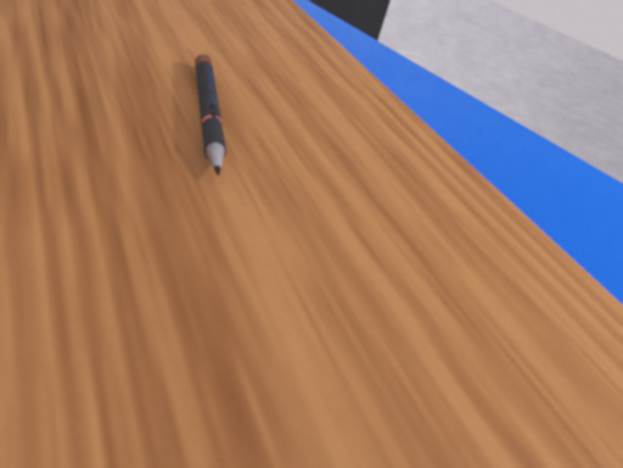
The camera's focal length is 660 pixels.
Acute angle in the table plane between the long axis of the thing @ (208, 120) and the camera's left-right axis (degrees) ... 79
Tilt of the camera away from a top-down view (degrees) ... 59
